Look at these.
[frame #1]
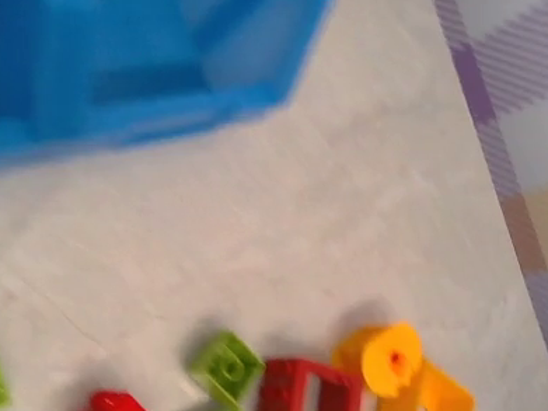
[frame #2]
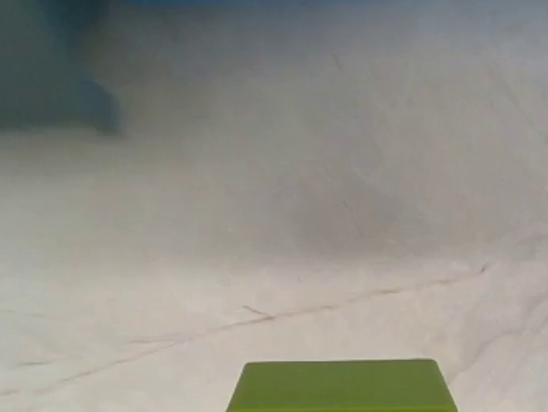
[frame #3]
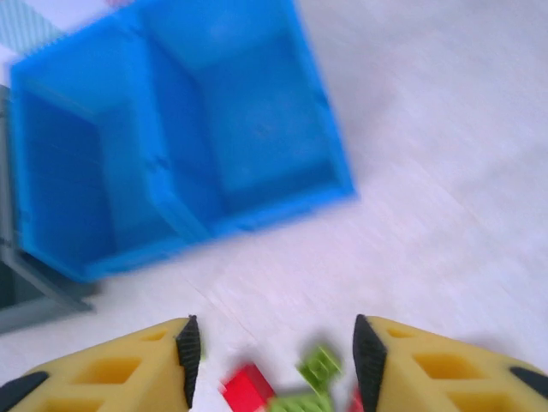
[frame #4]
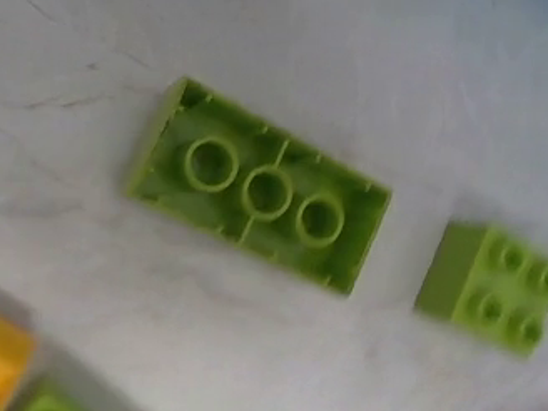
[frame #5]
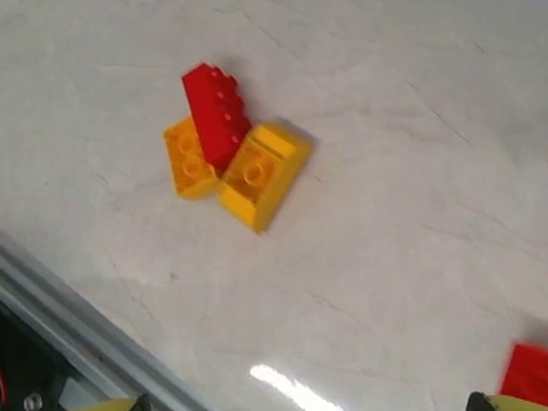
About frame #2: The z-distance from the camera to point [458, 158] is sixteen centimetres.
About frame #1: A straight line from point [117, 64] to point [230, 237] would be thirteen centimetres long.
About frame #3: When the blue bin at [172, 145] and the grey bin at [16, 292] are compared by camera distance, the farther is the grey bin.
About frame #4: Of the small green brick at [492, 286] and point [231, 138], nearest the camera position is point [231, 138].
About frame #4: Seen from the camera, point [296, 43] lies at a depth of nineteen centimetres.
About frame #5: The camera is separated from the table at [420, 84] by thirty-one centimetres.
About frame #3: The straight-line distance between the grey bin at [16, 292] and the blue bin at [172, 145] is thirty-two centimetres.
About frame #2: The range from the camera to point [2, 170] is eighteen centimetres.
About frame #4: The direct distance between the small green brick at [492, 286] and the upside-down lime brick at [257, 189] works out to eight centimetres.
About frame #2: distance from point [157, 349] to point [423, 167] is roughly nine centimetres
